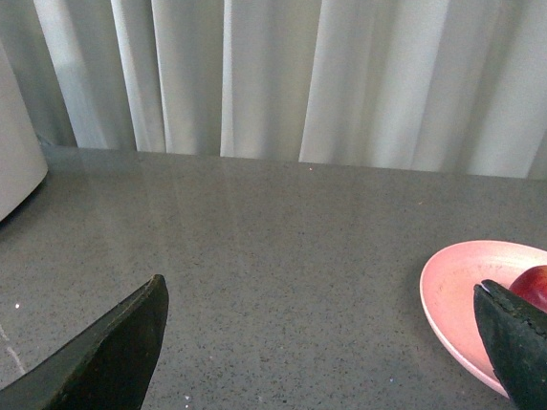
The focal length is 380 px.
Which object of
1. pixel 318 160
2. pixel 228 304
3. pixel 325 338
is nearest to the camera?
pixel 325 338

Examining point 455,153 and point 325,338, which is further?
point 455,153

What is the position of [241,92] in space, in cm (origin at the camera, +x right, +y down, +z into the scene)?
(-5.5, -19.6, 66.9)

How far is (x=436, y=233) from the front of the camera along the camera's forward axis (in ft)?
1.74

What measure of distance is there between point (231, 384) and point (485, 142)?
0.59 metres

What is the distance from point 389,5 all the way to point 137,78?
438mm

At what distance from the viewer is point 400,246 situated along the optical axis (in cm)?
50.8

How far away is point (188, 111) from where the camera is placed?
2.351 ft

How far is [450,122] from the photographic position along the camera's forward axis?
0.65 metres

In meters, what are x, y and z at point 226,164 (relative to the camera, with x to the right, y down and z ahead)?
(-0.090, -0.077, 0.737)

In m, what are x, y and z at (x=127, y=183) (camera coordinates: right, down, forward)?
(-0.254, -0.036, 0.670)

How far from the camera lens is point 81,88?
27.99 inches

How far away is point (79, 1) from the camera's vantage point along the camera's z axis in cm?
63.6

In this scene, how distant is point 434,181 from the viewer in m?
0.68

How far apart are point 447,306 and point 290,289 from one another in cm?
17.3

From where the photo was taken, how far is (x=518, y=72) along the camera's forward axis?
1.931ft

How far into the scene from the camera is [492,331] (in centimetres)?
9.0

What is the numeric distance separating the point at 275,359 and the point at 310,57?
48.7 cm

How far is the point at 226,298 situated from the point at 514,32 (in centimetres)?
57.5

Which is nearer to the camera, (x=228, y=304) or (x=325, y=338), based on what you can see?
(x=325, y=338)

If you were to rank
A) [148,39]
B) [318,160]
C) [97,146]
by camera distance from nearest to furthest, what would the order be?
[148,39] < [318,160] < [97,146]

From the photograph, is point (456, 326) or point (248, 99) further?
point (248, 99)

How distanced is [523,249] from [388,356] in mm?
242
